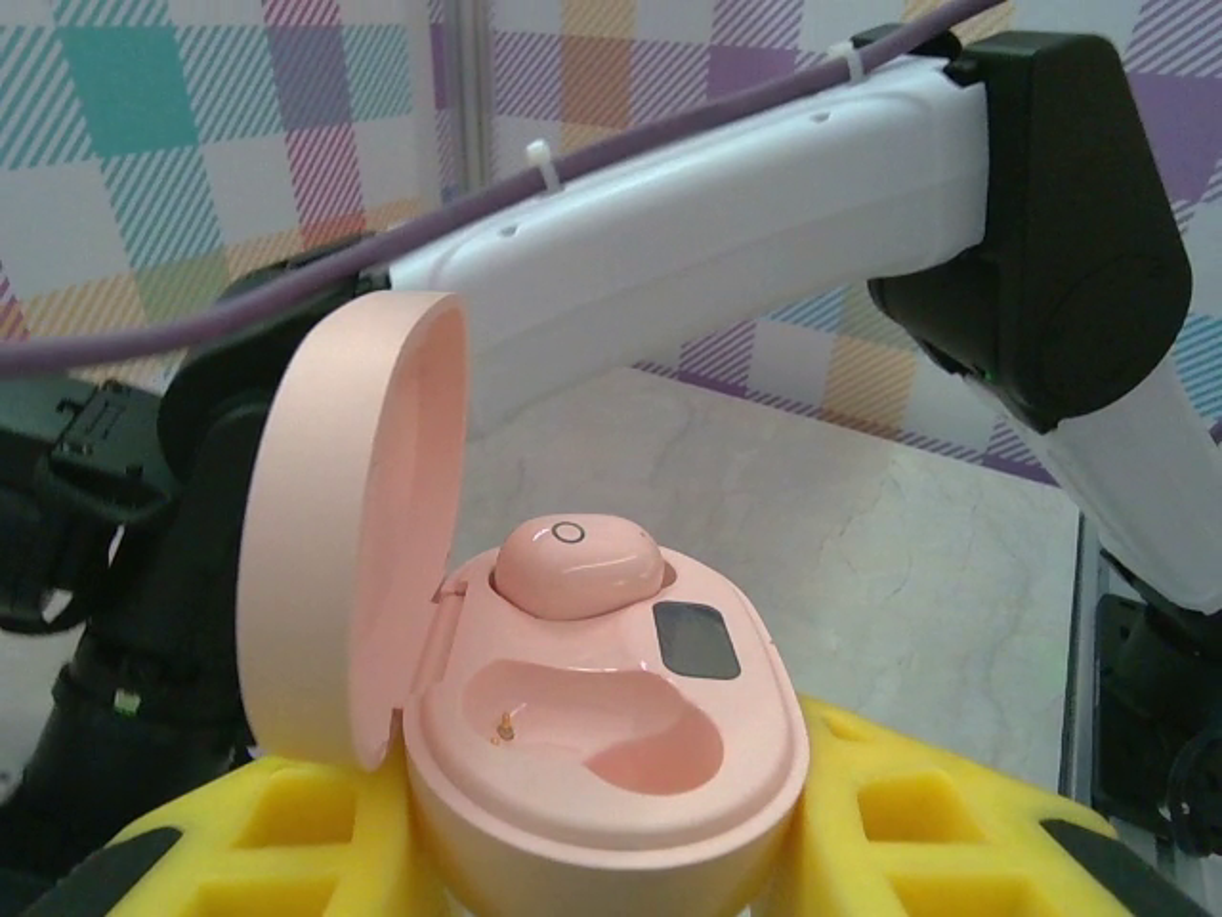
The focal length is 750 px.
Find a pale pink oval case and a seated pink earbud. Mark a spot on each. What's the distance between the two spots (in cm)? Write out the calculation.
Pale pink oval case: at (587, 696), depth ≈ 7.6 cm
Seated pink earbud: at (566, 568), depth ≈ 8.8 cm
Difference in the image plane ≈ 1.2 cm
Depth difference = 8.8 - 7.6 = 1.2 cm
Straight-line distance = √(difference in the image plane² + depth difference²) = √(1.2² + 1.2²) = 1.7 cm
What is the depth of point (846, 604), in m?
0.545
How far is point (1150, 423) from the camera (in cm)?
28.4
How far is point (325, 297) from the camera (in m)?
0.196
